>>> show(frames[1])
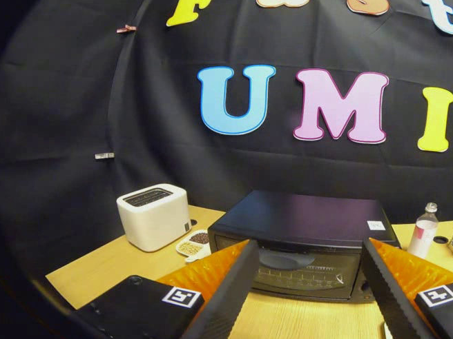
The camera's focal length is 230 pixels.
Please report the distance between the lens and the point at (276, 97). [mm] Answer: about 796 mm
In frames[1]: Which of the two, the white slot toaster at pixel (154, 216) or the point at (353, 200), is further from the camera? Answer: the white slot toaster at pixel (154, 216)
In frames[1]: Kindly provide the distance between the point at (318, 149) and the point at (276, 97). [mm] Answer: about 281 mm
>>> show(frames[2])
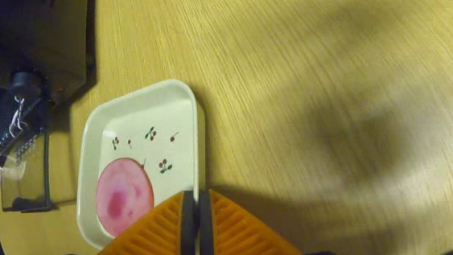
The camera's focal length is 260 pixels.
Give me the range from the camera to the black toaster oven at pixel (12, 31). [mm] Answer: about 173 mm
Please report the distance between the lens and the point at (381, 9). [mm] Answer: about 129 mm
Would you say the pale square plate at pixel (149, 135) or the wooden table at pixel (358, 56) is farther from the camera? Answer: the pale square plate
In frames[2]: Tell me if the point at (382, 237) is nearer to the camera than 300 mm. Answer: yes
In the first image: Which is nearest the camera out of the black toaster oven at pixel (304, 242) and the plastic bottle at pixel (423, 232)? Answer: the black toaster oven
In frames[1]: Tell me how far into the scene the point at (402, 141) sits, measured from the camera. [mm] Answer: about 666 mm
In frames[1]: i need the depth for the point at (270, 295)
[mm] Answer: about 401 mm
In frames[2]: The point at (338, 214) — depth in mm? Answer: about 134 mm
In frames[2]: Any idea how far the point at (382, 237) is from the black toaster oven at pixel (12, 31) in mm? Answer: about 344 mm
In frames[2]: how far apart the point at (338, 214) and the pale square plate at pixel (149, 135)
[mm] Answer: about 154 mm
